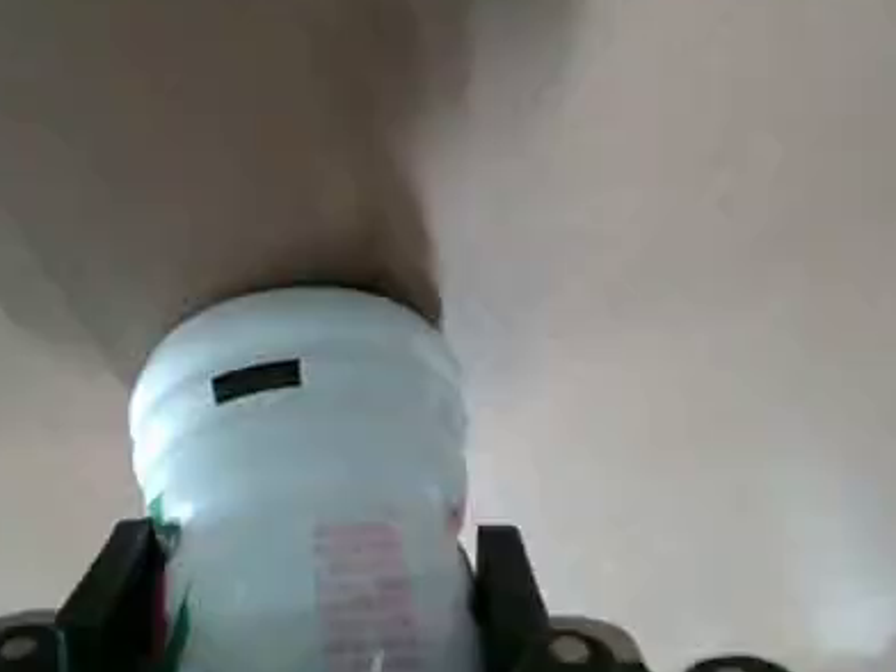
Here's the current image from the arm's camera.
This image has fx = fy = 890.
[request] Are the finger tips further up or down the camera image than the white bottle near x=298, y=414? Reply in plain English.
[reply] In the camera image, the finger tips appear further down.
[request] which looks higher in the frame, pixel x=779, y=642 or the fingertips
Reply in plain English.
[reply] In the frame, the fingertips appear higher than pixel x=779, y=642.
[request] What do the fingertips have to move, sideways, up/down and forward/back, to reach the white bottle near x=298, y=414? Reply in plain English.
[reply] Getting the fingertips onto the white bottle near x=298, y=414 requires moving 3 millimetres left, 31 millimetres up and 14 millimetres back.
